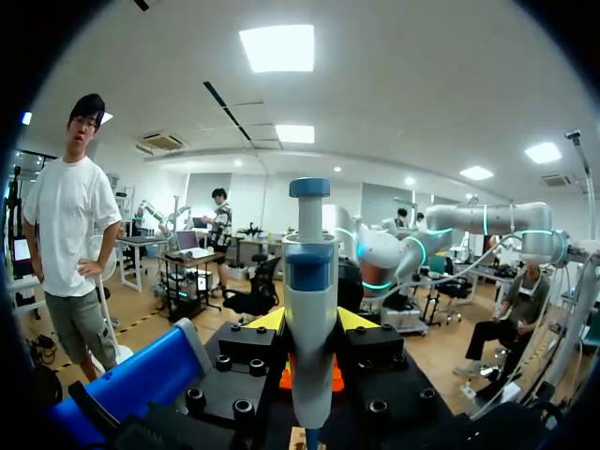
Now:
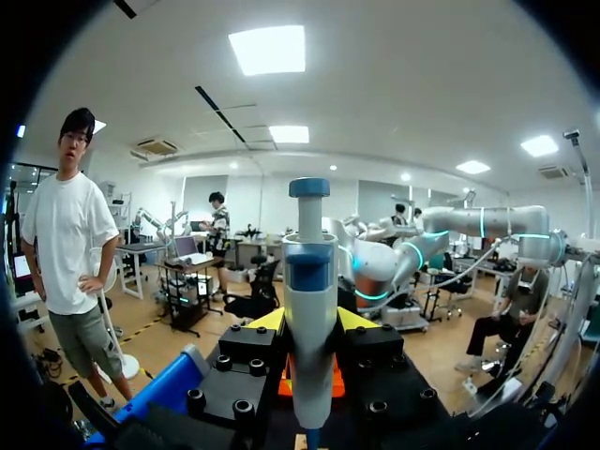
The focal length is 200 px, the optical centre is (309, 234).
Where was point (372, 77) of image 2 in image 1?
[379, 79]
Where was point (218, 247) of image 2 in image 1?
[220, 243]
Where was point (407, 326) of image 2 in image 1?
[406, 329]
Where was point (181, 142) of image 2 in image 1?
[187, 138]
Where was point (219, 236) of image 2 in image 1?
[221, 232]
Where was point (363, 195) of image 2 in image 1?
[366, 197]
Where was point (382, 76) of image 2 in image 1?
[388, 78]
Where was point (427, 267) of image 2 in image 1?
[428, 271]
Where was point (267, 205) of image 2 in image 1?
[270, 204]
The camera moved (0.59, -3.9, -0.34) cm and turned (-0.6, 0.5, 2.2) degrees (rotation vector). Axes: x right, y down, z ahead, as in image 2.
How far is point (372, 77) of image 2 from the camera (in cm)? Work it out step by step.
Match in image 1: (379, 79)
Lens distortion: too large to triangulate
Depth by eye ≈ 139.0 cm
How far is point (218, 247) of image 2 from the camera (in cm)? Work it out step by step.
Match in image 1: (220, 243)
Lens distortion: too large to triangulate
Depth by eye ≈ 255.6 cm
